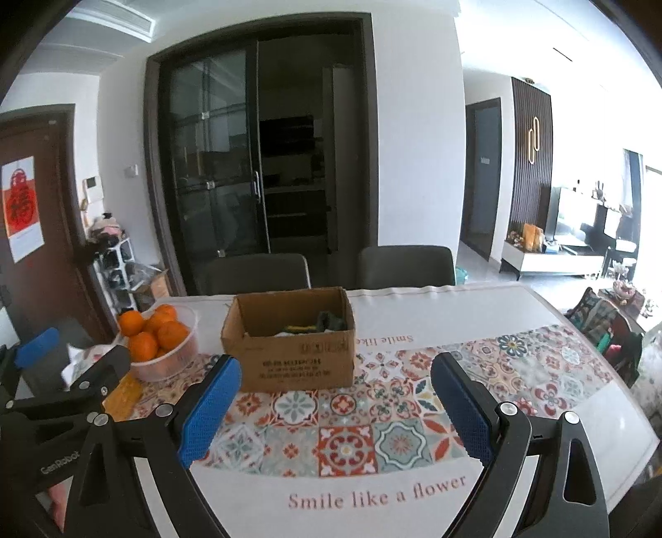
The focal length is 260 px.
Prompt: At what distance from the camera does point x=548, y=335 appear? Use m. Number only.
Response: 0.546

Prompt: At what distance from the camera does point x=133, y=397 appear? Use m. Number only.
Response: 0.396

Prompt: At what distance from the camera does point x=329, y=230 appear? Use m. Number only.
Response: 1.839

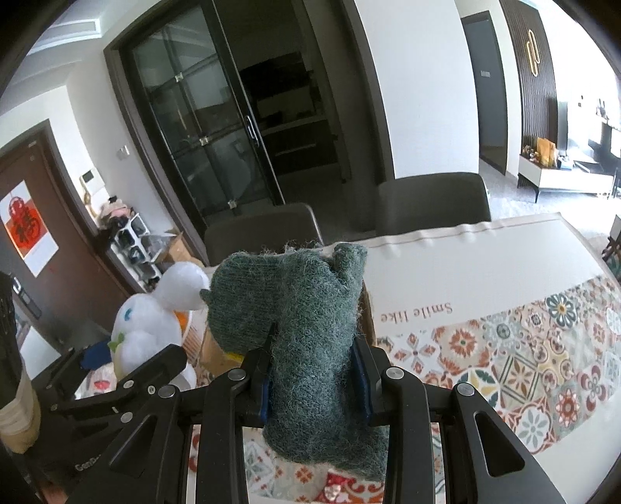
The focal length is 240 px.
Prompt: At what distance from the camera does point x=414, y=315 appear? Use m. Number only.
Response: 0.419

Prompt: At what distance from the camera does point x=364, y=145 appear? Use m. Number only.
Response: 1.383

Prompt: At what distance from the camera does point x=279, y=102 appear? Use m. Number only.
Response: 2.719

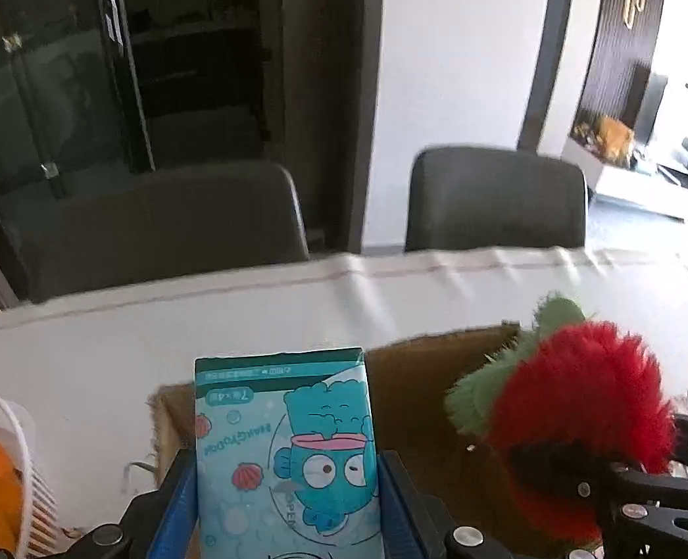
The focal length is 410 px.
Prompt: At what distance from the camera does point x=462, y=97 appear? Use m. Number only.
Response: 1.258

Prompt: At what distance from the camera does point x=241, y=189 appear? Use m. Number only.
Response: 0.457

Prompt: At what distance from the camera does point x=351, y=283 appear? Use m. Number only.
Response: 0.482

